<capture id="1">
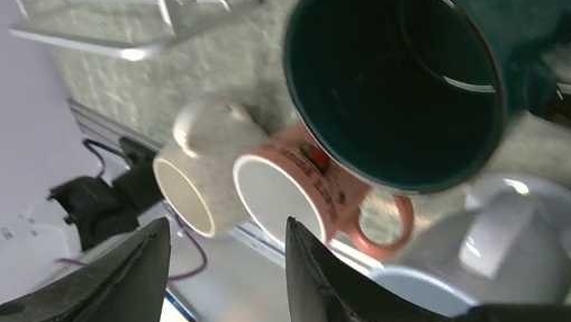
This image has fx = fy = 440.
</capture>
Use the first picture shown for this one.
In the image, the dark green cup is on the right.
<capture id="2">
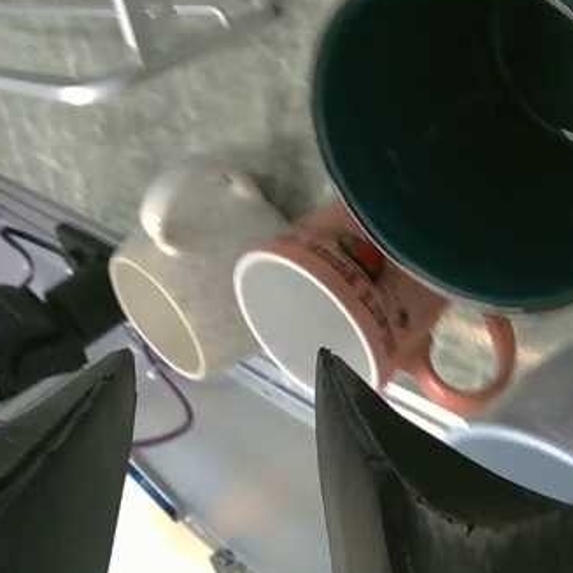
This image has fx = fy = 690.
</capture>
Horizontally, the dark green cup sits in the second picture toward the right.
